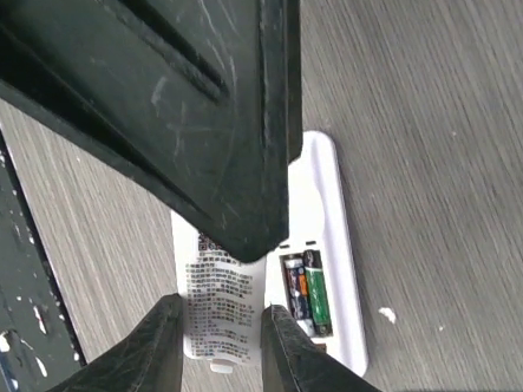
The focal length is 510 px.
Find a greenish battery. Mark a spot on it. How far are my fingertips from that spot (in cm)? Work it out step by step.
Where the fingertips would meet: at (223, 311), depth ~ 14.9 cm
Greenish battery: at (313, 256), depth ~ 26.1 cm
Forward = object depth - fingertip depth = 26.1 - 14.9 = 11.2 cm
Right of the fingertips ~ 4.3 cm
Down from the fingertips ~ -1.5 cm
Total distance = sqrt(forward**2 + right**2 + down**2) = sqrt(11.2**2 + 4.3**2 + (-1.5)**2) = 12.1 cm
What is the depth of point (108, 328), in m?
0.326
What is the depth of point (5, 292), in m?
0.345
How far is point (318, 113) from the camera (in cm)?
27.0
